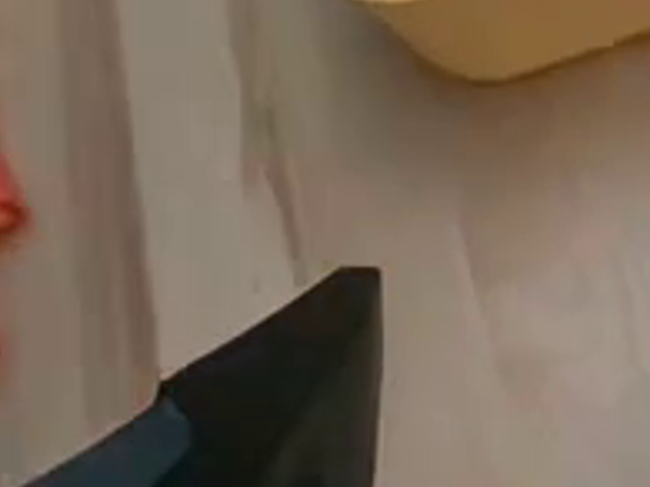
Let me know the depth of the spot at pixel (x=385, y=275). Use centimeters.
29.9 centimeters.
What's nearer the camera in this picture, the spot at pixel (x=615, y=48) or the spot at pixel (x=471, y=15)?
The spot at pixel (x=471, y=15).
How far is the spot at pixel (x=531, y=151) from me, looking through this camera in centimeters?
29.3 centimeters.
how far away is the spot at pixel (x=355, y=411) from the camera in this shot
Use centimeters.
8.8 centimeters.
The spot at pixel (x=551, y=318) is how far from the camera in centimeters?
27.8 centimeters.
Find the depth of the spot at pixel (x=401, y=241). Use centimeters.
30.0 centimeters.
